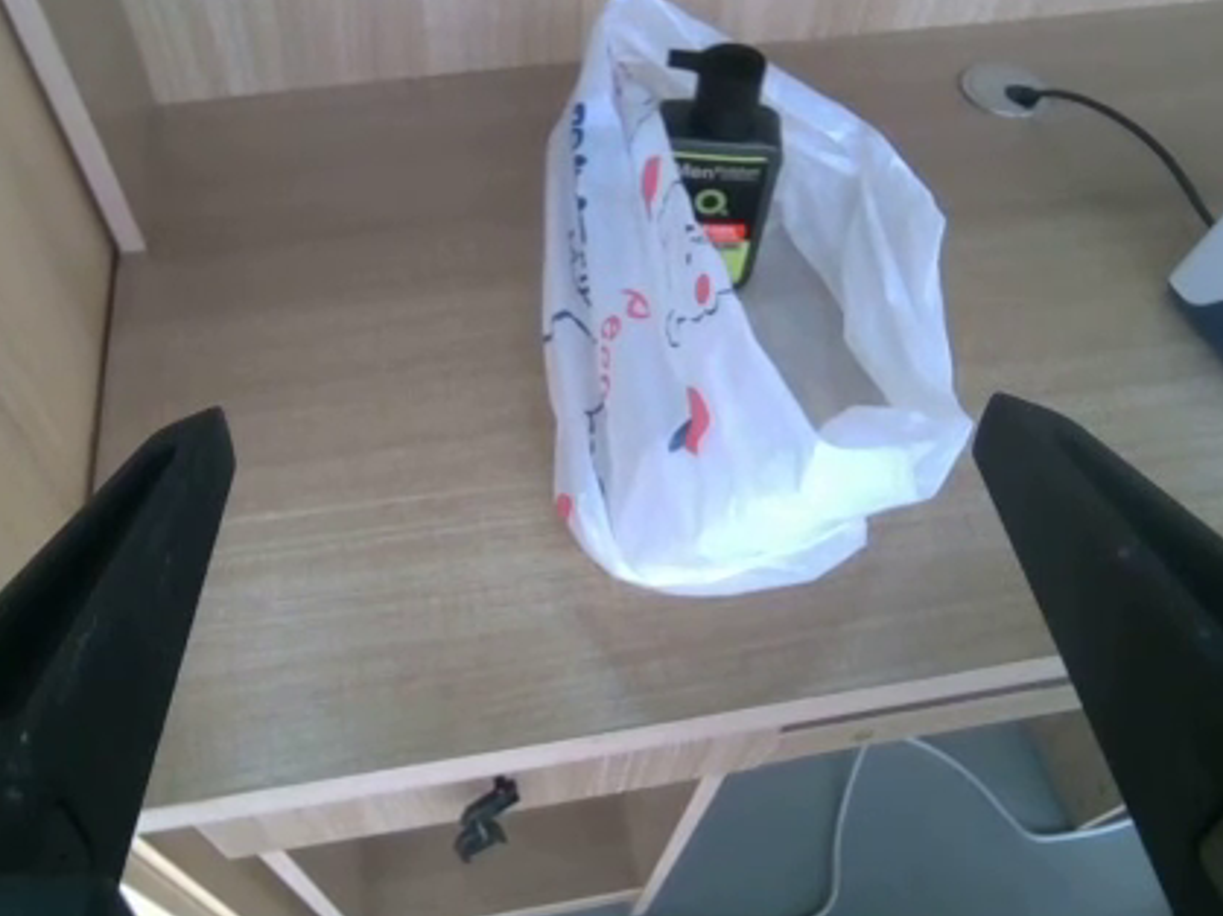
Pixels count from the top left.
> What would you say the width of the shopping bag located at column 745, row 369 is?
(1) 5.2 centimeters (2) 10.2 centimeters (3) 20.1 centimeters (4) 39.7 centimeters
3
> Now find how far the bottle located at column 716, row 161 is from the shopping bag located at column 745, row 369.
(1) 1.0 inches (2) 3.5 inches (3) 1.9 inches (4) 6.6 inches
4
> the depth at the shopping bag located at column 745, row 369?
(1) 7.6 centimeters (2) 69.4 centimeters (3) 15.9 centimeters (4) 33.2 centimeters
4
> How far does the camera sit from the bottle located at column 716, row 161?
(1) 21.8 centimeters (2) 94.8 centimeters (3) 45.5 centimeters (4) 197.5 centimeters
3
